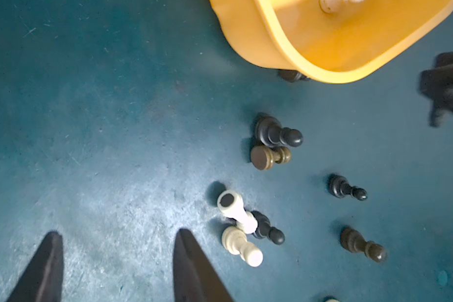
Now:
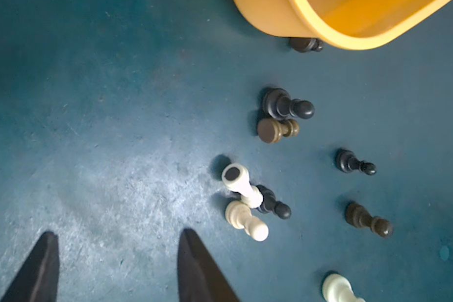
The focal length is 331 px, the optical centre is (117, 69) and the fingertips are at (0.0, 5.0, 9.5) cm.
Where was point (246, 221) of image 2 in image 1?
[242, 246]
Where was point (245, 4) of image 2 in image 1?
[234, 38]
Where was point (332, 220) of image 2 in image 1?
[328, 245]
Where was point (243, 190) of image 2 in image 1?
[238, 216]
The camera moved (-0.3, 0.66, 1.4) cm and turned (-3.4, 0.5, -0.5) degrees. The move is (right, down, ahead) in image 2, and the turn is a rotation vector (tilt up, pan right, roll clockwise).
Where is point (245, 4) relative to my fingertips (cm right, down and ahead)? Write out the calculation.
In image 1: (234, 38)
Lens distortion: small, but non-square pixels can throw off triangulation
Depth ≈ 20.0 cm
Right of the camera ≈ 7.8 cm
Down from the camera ≈ -3.7 cm
Offset = (right, down, depth) - fingertips = (7.8, -3.7, 20.0) - (0.0, 5.0, 9.5) = (7.8, -8.7, 10.5) cm
Would closing now pinch that exact spot? no
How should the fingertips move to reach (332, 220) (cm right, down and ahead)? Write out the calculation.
In image 1: (328, 245)
Lens distortion: small
Without the rotation = (328, 245) rotated by (3.4, -0.5, 0.5) degrees = (317, 221)
Shift in x = 317 - 332 = -15 px
Pixels from centre = 317 - 117 = 200 px
Depth = (focal length · move right - pixels from centre · move ahead) / shift = (331 · (-0.3) - 200 · 1.4) / (-15) = (-99.3 - 280) / (-15) = -379.3 / (-15) = 25.3 cm
Right of the camera ≈ 16.6 cm
Down from the camera ≈ 10.9 cm
Offset = (right, down, depth) - fingertips = (16.6, 10.9, 25.3) - (0.0, 5.0, 9.5) = (16.6, 5.9, 15.8) cm
Would closing now pinch that exact spot? no
